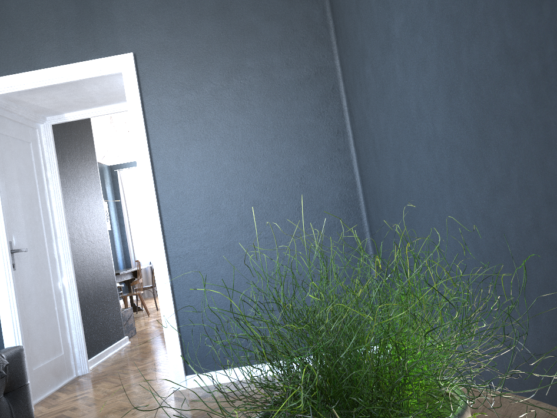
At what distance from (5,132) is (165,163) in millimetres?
1395

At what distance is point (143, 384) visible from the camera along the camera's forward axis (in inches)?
147

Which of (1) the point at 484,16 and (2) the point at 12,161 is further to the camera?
(2) the point at 12,161

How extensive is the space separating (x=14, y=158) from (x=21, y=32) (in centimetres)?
96

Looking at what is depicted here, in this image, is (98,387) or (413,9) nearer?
(413,9)

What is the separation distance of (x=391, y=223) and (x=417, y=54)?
3.64 feet

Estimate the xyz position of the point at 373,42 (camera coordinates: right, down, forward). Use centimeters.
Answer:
(41, -73, 230)

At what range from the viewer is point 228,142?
3.51 metres

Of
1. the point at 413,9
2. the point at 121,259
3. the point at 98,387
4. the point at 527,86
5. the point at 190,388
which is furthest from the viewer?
the point at 121,259

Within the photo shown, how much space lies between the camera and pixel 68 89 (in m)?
3.89

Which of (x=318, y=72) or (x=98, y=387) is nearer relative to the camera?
(x=318, y=72)

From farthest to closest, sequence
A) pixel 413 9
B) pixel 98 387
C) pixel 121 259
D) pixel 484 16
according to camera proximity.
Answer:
1. pixel 121 259
2. pixel 98 387
3. pixel 413 9
4. pixel 484 16

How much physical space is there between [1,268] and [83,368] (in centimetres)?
134

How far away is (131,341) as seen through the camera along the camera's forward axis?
571 centimetres

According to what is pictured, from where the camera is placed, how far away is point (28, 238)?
13.2ft

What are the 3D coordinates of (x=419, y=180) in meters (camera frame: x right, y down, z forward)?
(0.51, -0.10, 1.88)

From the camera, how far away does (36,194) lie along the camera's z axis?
4.28 metres

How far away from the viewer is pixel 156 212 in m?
3.48

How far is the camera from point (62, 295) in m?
4.38

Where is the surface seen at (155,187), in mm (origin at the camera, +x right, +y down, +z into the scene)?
(-829, -144, 3505)

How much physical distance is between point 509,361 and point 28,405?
7.87ft

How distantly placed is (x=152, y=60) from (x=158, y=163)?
2.31 ft

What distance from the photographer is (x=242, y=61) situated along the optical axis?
11.6 feet
